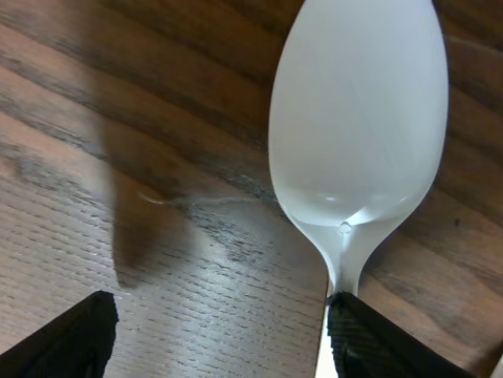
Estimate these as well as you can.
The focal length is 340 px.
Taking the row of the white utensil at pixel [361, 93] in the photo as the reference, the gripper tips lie below it.
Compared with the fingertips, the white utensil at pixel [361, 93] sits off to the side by 3.0 cm right.
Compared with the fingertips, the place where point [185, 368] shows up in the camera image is lower.
